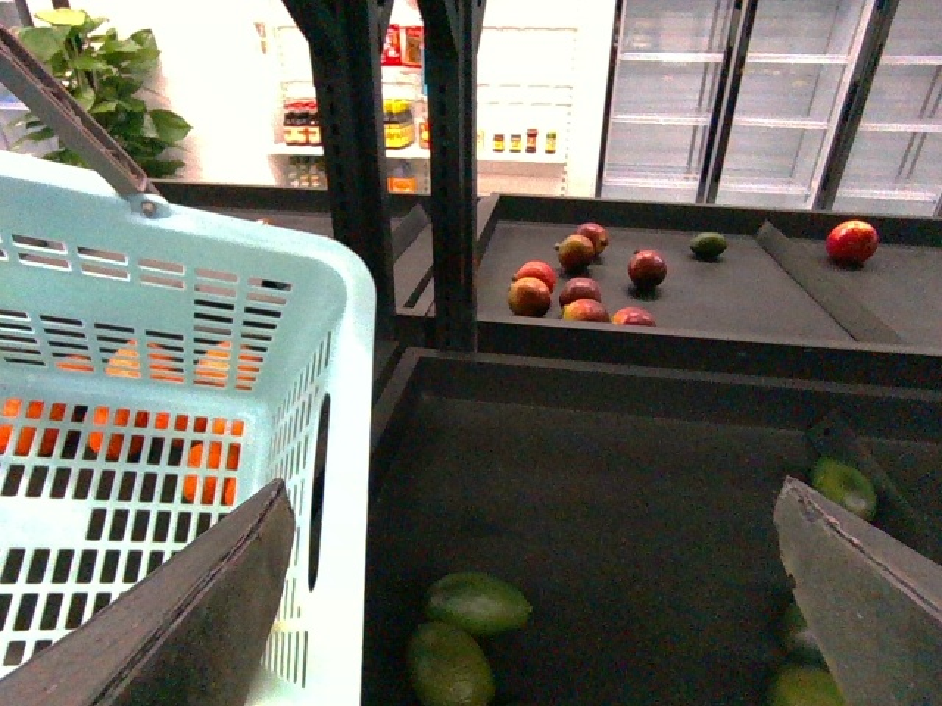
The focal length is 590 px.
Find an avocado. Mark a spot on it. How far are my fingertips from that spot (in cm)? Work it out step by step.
Where the fingertips would meet: at (517, 491), depth: about 10.0 cm
Avocado: at (477, 602), depth: about 51.8 cm
Ahead = object depth - fingertip depth = 51.8 - 10.0 = 41.8 cm
Right of the fingertips: about -0.3 cm
Down from the fingertips: about 19.3 cm
Straight-line distance = sqrt(ahead^2 + right^2 + down^2) = sqrt(41.8^2 + (-0.3)^2 + 19.3^2) = 46.0 cm
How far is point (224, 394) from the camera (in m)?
0.425
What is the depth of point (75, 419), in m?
0.405
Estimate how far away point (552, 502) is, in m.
0.715
